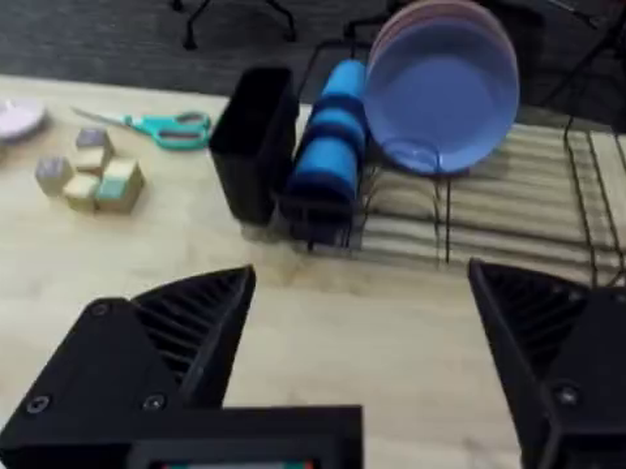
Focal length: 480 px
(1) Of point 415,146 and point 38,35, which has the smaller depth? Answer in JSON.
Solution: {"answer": "point 415,146"}
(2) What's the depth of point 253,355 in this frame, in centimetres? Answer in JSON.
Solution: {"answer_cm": 46.0}
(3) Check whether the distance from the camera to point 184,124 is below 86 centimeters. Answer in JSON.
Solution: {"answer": true}
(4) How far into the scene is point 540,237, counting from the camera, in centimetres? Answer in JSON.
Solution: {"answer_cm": 53.3}
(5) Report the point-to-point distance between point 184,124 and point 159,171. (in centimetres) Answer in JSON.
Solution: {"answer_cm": 8.4}
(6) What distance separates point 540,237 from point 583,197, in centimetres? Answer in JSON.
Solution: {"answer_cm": 10.2}
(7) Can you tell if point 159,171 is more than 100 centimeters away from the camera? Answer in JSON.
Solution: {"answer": false}
